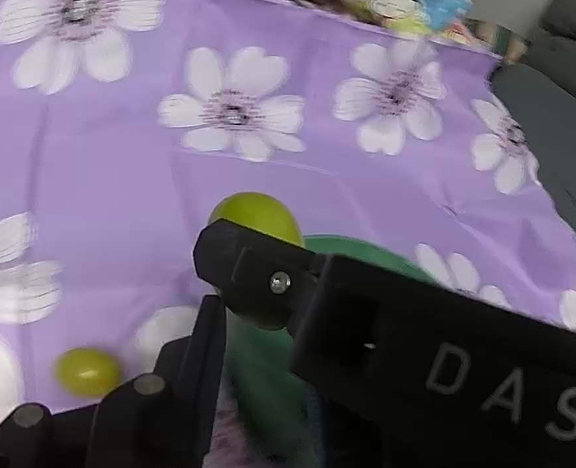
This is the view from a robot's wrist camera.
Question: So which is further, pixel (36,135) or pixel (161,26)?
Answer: Farther: pixel (161,26)

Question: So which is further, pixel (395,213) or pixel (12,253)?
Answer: Farther: pixel (395,213)

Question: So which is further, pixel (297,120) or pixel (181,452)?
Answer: Farther: pixel (297,120)

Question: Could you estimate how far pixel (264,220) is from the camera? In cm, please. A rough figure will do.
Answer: It's 12 centimeters away.

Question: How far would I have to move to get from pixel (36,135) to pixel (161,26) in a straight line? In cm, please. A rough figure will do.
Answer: Somewhere around 25 centimeters.

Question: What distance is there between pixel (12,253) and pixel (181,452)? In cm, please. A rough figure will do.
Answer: Around 30 centimeters, point to point.

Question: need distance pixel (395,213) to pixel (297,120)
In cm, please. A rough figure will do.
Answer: Somewhere around 24 centimeters.

